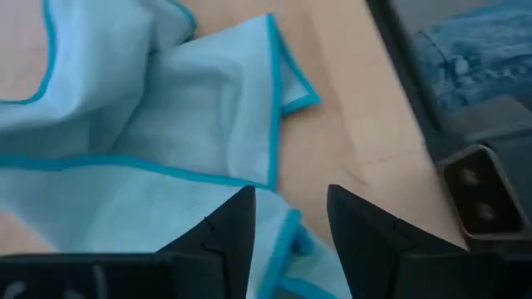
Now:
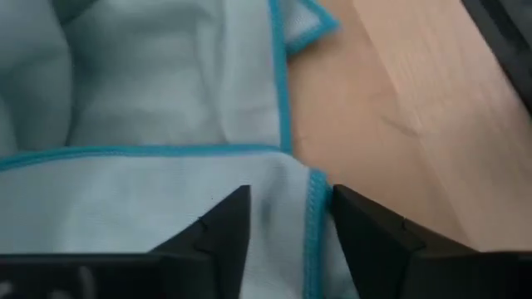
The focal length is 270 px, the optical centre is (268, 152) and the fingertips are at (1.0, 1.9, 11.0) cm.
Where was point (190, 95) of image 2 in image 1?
[207, 133]
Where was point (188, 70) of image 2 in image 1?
[209, 114]
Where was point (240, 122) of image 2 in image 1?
[241, 159]
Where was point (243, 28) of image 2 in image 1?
[254, 95]
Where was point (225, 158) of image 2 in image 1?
[226, 186]
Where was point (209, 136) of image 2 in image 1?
[217, 169]
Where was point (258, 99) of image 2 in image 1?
[256, 143]
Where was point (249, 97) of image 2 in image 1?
[250, 141]
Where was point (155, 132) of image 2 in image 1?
[177, 158]
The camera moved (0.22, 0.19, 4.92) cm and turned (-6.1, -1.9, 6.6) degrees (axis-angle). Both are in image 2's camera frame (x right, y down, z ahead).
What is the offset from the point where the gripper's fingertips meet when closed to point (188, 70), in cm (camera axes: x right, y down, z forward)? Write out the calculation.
In image 1: (209, 114)
Lens distortion: small
With the camera's turn undone = (209, 114) rotated by (6.1, 1.9, -6.6) degrees = (212, 91)
Disparity in x = 212 − 188 = 24 px
Pixels from centre = 212 − 268 = -56 px
Depth = (focal length × move right − pixels from centre × move ahead) ÷ disparity = (270 × 0.22 − (-56) × 4.92) ÷ 24 = (59.4 − (-275.52)) ÷ 24 = 334.92 ÷ 24 = 14.0 cm
Right of the camera = (x − centre x) × depth ÷ focal length = (188 − 268) × 14.0 ÷ 270 = -4.1 cm
Down from the camera = (y − centre y) × depth ÷ focal length = (70 − 152) × 14.0 ÷ 270 = -4.3 cm
Offset = (right, down, depth) − fingertips = (-4.1, -4.3, 14.0) − (1.0, 1.9, 11.0) = (-5.1, -6.2, 3.0) cm
Would the fingertips close on that exact spot? no
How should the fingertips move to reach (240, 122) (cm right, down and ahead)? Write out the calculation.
In image 1: (241, 159)
Lens distortion: small
With the camera's turn undone = (241, 159) rotated by (6.1, 1.9, -6.6) degrees = (249, 133)
Disparity in y = 133 − 122 = 11 px
Pixels from centre = 133 − 152 = -19 px
Depth = (focal length × move down − pixels from centre × move ahead) ÷ disparity = (270 × 0.19 − (-19) × 4.92) ÷ 11 = (51.3 − (-93.48)) ÷ 11 = 144.78 ÷ 11 = 13.2 cm
Right of the camera = (x − centre x) × depth ÷ focal length = (240 − 268) × 13.2 ÷ 270 = -1.4 cm
Down from the camera = (y − centre y) × depth ÷ focal length = (122 − 152) × 13.2 ÷ 270 = -1.5 cm
Offset = (right, down, depth) − fingertips = (-1.4, -1.5, 13.2) − (1.0, 1.9, 11.0) = (-2.4, -3.4, 2.2) cm
Would the fingertips close on that exact spot? no
